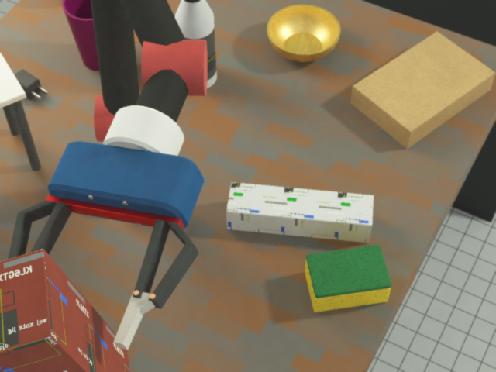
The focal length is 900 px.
Could you check if the charger seen at 29,84 is closer to the camera than 220 cm? Answer yes or no.
yes
Let me know the depth of point 108,184. Measure in centimeters. Just the number.
79.1
In three-dimensional space, how far apart are the box seen at 300,212 and the charger seen at 29,84 (centimeters)? Just the number.
43.2
What's the straight distance from point 363,203 over to the sponge seen at 347,278 (centimeters)? Just the number.
11.0
Distance of the box seen at 300,212 from camera < 200 cm? Answer yes or no.
yes
